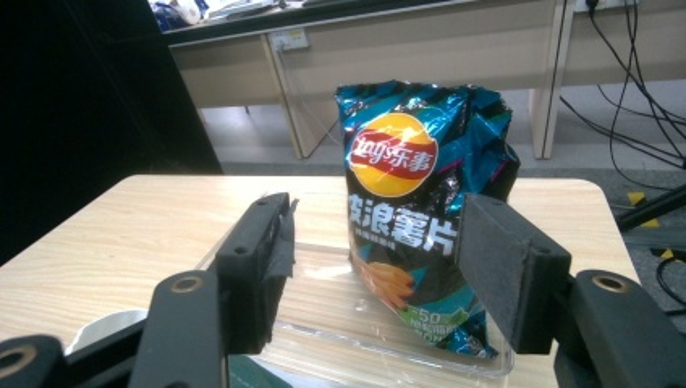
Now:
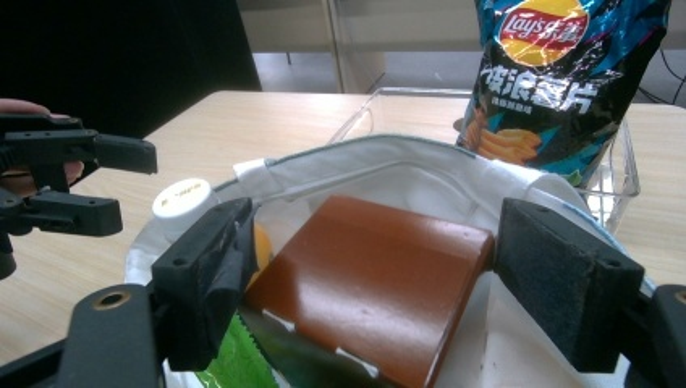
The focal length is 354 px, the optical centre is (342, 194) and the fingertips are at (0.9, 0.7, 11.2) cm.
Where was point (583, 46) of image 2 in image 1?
[437, 175]
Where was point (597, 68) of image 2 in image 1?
[454, 204]
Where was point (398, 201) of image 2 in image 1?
out of view
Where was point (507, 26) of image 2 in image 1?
[356, 149]
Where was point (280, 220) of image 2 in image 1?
out of view
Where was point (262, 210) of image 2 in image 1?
out of view
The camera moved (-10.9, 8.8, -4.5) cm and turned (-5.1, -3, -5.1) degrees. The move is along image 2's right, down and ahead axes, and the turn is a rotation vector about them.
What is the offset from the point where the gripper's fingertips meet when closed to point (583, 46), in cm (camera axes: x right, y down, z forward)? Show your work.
Match in image 1: (437, 175)
Lens distortion: small
Without the rotation = (437, 175) rotated by (5.1, 3, 5.1) degrees = (461, 152)
Parallax in x = 461 − 583 = -122 px
Pixels from centre = 461 − 342 = 119 px
Depth = (focal length × move right − pixels from centre × move ahead) / parallax = (354 × (-10.9) − 119 × (-4.5)) / (-122) = (-3858.6 − (-535.5)) / (-122) = -3323.1 / (-122) = 27.2 cm
Right of the camera ≈ 18.7 cm
Down from the camera ≈ -11.6 cm
From the fingertips = (right, down, depth) − fingertips = (18.7, -11.6, 27.2) − (0.9, 0.7, 11.2) = (17.8, -12.3, 16.0) cm
Is that point where the fingertips would close? no
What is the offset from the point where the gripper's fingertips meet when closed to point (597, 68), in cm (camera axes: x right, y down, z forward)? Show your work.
Match in image 1: (454, 204)
Lens distortion: small
Without the rotation = (454, 204) rotated by (5.1, 3, 5.1) degrees = (475, 183)
Parallax in x = 475 − 597 = -122 px
Pixels from centre = 475 − 342 = 133 px
Depth = (focal length × move right − pixels from centre × move ahead) / parallax = (354 × (-10.9) − 133 × (-4.5)) / (-122) = (-3858.6 − (-598.5)) / (-122) = -3260.1 / (-122) = 26.7 cm
Right of the camera ≈ 19.5 cm
Down from the camera ≈ -9.6 cm
From the fingertips = (right, down, depth) − fingertips = (19.5, -9.6, 26.7) − (0.9, 0.7, 11.2) = (18.6, -10.3, 15.5) cm
Is that point where the fingertips would close? no
